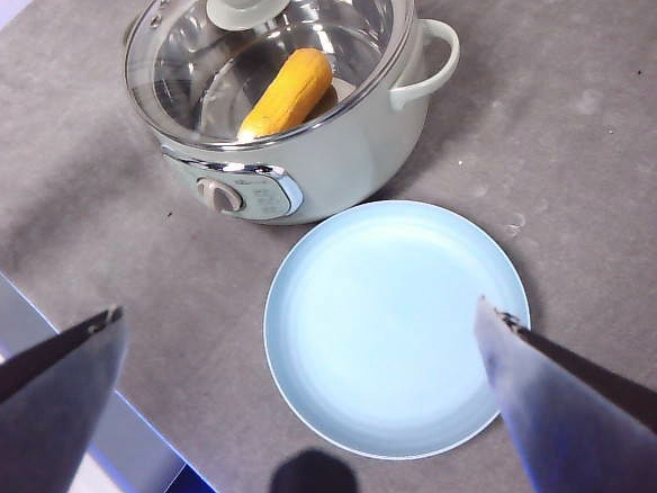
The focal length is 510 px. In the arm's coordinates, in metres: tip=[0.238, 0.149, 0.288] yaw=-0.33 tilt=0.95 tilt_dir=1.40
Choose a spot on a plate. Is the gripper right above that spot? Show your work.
Plate: pixel (405, 364)
Where the gripper would land: (386, 460)
Offset right in the picture ≈ 0.021 m
Offset up in the picture ≈ 0.064 m
Picture right, in the arm's axes = (cos(yaw), sin(yaw)) = (cos(-0.33), sin(-0.33)) = (0.946, -0.324)
Picture up, in the arm's axes = (-sin(yaw), cos(yaw)) = (0.324, 0.946)
Move = offset right × picture right + offset up × picture up = 0.021 × (0.946, -0.324) + 0.064 × (0.324, 0.946) = (0.041, 0.054) m
Target = tip + move = (0.238, 0.149) + (0.041, 0.054) = (0.279, 0.203) m
Length of the move = √(0.041² + 0.054²) = 0.068 m
Lined up (within 0.02 m)? 0.068 ≥ 0.02, so no
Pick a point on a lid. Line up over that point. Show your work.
Lid: pixel (196, 74)
Where the gripper would land: (386, 460)
Offset right in the picture ≈ -0.147 m
Offset up in the picture ≈ 0.328 m
Picture right, in the arm's axes = (cos(yaw), sin(yaw)) = (cos(-0.33), sin(-0.33)) = (0.946, -0.324)
Picture up, in the arm's axes = (-sin(yaw), cos(yaw)) = (0.324, 0.946)
Move = offset right × picture right + offset up × picture up = -0.147 × (0.946, -0.324) + 0.328 × (0.324, 0.946) = (-0.033, 0.358) m
Target = tip + move = (0.238, 0.149) + (-0.033, 0.358) = (0.205, 0.507) m
Length of the move = √((-0.033)² + 0.358²) = 0.360 m
Lined up already (within 0.02 m)? 0.360 ≥ 0.02, so no
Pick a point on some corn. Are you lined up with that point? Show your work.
Corn: pixel (303, 80)
Where the gripper would land: (386, 460)
Offset right in the picture ≈ -0.041 m
Offset up in the picture ≈ 0.289 m
Picture right, in the arm's axes = (cos(yaw), sin(yaw)) = (cos(-0.33), sin(-0.33)) = (0.946, -0.324)
Picture up, in the arm's axes = (-sin(yaw), cos(yaw)) = (0.324, 0.946)
Move = offset right × picture right + offset up × picture up = -0.041 × (0.946, -0.324) + 0.289 × (0.324, 0.946) = (0.055, 0.287) m
Target = tip + move = (0.238, 0.149) + (0.055, 0.287) = (0.293, 0.436) m
Length of the move = √(0.055² + 0.287²) = 0.292 m
Lined up (within 0.02 m)? 0.292 ≥ 0.02, so no
